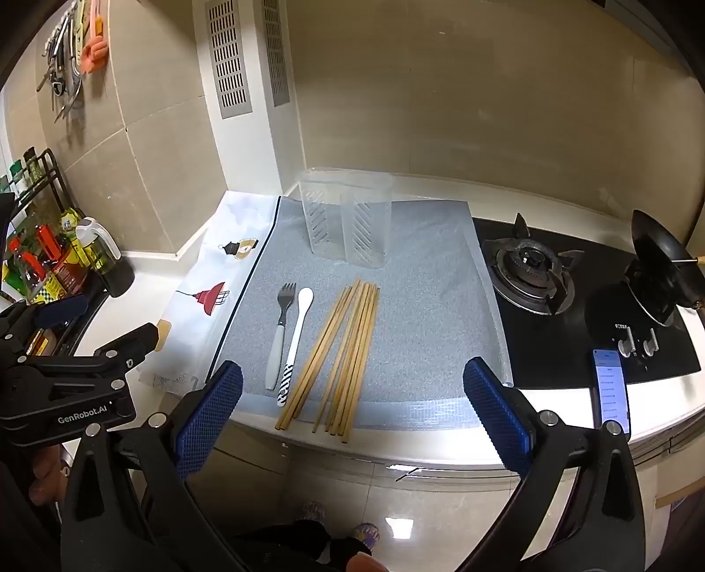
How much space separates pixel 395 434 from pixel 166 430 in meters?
0.258

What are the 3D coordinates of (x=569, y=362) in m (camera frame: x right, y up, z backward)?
(0.318, -0.108, -0.291)

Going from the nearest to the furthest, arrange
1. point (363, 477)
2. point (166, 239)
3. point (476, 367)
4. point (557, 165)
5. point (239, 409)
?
point (476, 367), point (239, 409), point (166, 239), point (557, 165), point (363, 477)

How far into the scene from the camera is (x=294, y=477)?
0.855m

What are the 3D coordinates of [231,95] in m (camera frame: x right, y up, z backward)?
(-0.244, 0.391, -0.399)

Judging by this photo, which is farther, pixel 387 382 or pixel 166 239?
pixel 166 239

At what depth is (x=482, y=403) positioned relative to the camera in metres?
0.089

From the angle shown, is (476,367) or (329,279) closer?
(476,367)

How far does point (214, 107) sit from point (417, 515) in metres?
1.376

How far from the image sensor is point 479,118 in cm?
46.4

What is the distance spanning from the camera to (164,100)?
304mm

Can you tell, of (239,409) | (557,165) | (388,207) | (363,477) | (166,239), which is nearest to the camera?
(239,409)

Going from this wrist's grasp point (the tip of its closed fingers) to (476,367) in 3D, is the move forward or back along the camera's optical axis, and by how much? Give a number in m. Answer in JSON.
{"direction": "back", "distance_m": 0.032}

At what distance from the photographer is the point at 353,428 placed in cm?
27.2

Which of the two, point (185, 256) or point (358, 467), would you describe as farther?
point (358, 467)

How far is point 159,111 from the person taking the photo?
0.997 ft

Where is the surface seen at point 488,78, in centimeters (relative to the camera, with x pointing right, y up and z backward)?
(29.1, 45.0, -38.7)

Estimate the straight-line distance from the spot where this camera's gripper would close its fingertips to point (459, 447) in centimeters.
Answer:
21.4

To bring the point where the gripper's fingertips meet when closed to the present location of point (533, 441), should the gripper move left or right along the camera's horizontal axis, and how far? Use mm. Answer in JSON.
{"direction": "right", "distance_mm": 52}

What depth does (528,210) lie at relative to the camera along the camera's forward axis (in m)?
0.559

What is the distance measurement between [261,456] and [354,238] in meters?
0.674

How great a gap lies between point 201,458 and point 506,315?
1.362 feet

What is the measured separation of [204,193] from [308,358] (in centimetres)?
42.1

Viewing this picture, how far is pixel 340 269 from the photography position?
45.8cm

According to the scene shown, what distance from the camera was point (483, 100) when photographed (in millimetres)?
432

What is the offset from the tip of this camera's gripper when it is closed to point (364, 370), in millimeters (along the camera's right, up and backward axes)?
(14, -62, -189)

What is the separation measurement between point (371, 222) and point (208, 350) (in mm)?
306
